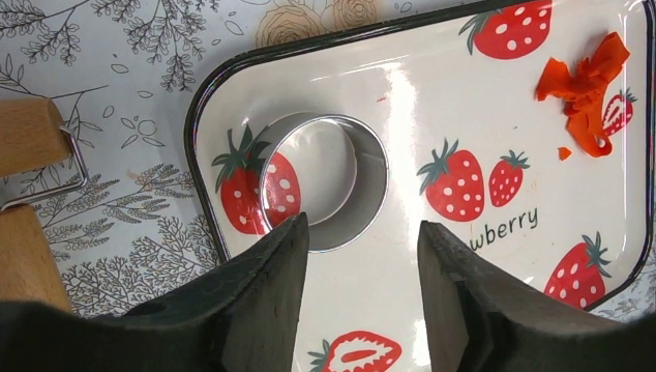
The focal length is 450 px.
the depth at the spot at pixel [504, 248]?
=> 0.328 m
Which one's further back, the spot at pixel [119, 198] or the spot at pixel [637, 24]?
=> the spot at pixel [637, 24]
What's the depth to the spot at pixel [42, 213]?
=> 0.216 m
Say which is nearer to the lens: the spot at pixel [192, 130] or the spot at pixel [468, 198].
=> the spot at pixel [192, 130]
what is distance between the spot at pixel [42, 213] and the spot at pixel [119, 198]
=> 0.032 m
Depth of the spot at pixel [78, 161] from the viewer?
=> 0.199 m
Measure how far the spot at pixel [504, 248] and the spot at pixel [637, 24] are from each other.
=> 0.202 m
